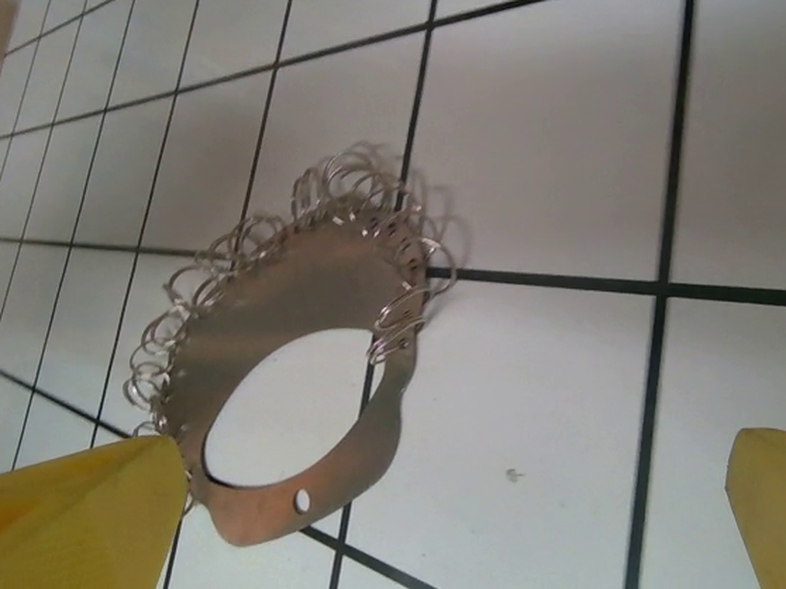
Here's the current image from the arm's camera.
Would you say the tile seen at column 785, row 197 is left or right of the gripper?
Right
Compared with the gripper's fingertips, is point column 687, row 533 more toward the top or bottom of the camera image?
Bottom
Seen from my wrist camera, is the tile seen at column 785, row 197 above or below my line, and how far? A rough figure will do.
Up by 1 inch
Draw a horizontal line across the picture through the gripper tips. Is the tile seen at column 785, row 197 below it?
No
